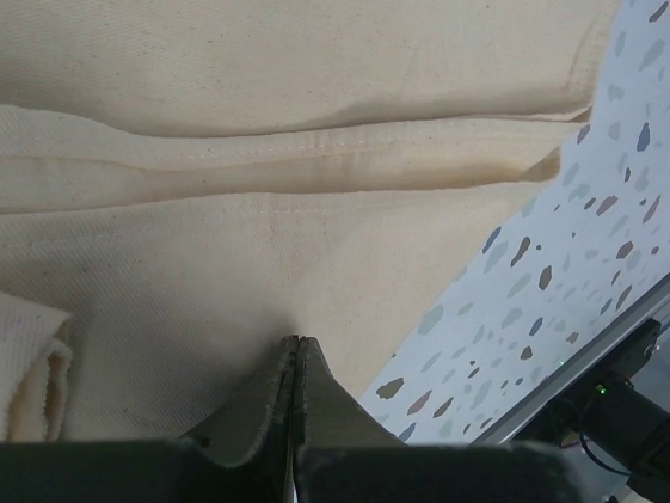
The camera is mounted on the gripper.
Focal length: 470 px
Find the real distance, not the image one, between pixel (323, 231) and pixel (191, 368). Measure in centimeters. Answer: Roughly 6.6 centimeters.
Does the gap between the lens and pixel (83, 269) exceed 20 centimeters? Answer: No
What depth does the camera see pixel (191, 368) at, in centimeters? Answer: That's 15.6 centimeters.
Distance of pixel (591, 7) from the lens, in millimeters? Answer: Looks like 203 millimeters.
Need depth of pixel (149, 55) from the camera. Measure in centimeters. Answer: About 12.0 centimeters.
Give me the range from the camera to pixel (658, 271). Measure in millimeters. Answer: 422 millimeters or so.
